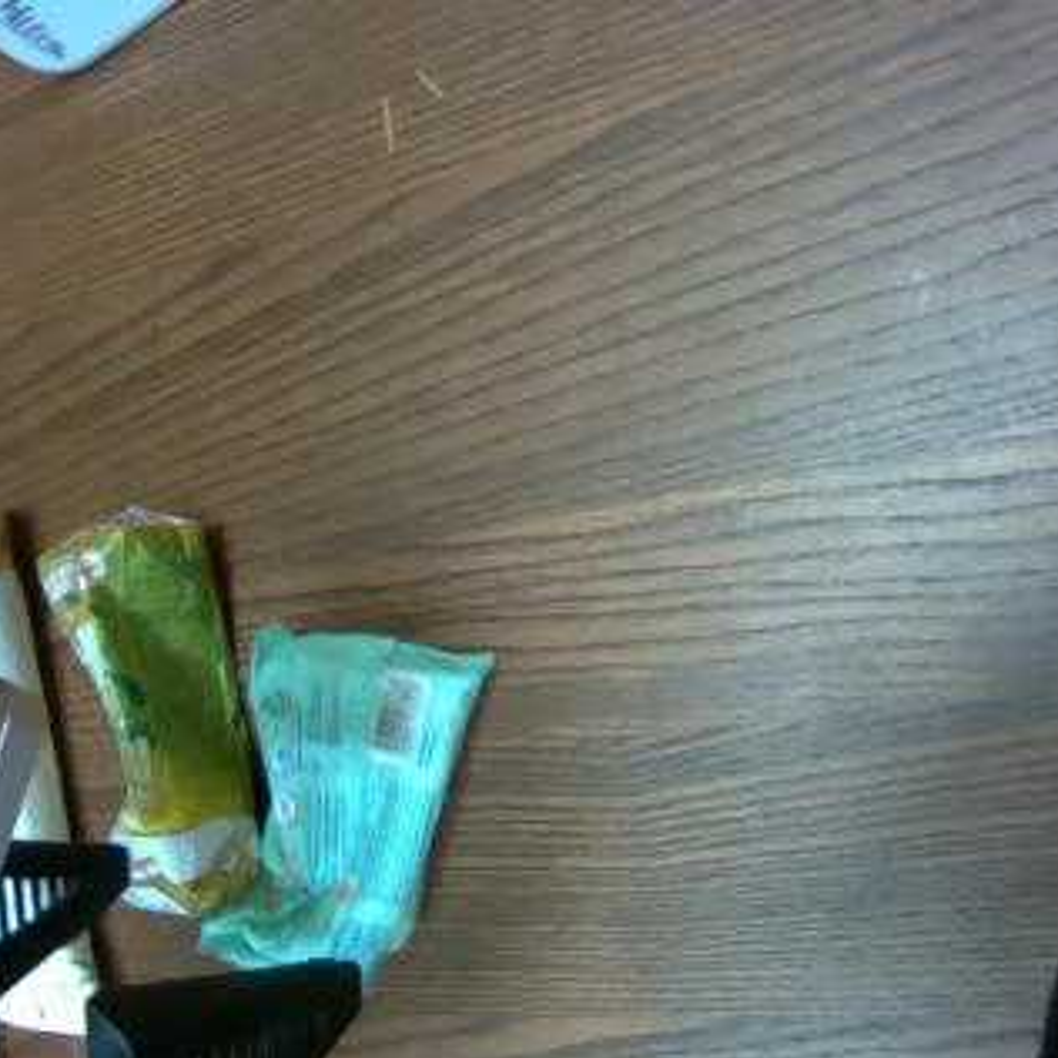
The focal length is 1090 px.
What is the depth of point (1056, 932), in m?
0.30
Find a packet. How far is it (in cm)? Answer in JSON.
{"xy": [132, 587], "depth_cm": 37.6}
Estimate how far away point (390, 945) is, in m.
0.35
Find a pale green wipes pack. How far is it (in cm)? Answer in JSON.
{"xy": [363, 701], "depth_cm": 35.7}
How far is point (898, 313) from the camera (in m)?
0.31
